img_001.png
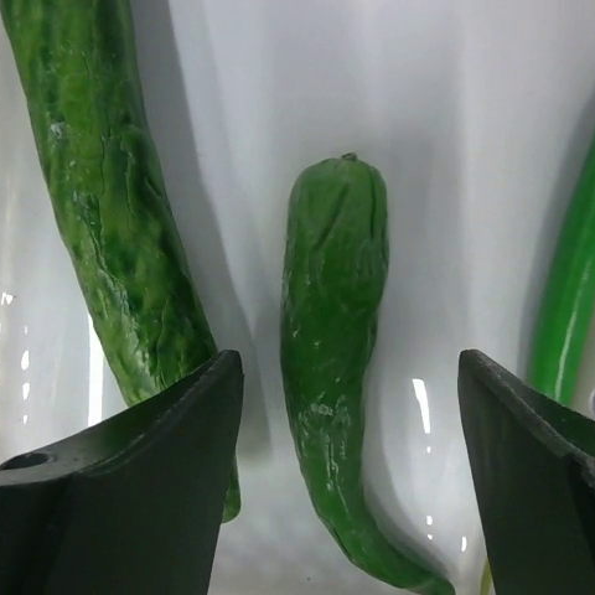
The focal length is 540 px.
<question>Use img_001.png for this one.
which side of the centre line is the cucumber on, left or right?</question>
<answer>left</answer>
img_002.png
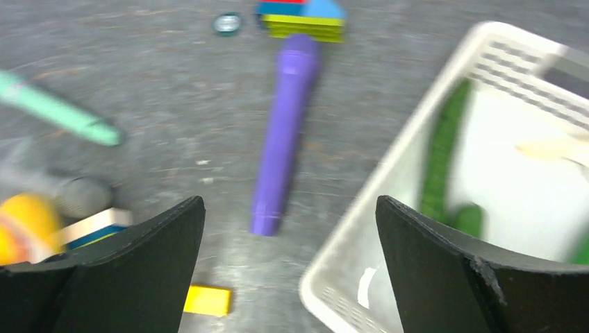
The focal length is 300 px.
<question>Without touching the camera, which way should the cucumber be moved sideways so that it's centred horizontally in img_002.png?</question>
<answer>left</answer>
